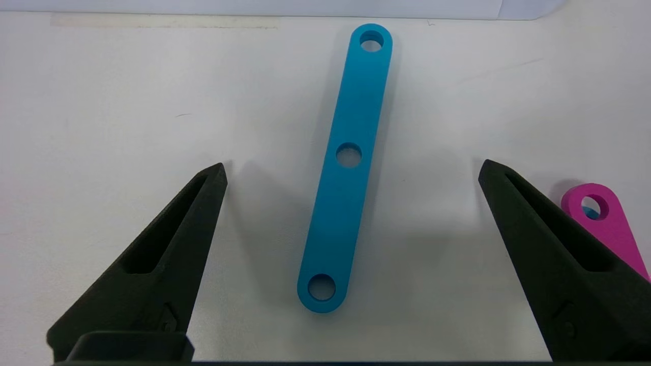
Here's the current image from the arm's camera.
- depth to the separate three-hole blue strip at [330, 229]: 12.5 centimeters.
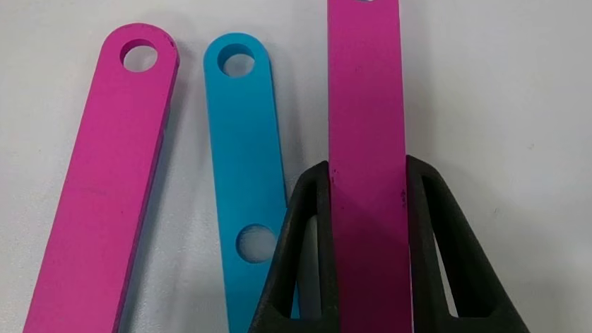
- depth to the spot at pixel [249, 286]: 11.4 centimeters.
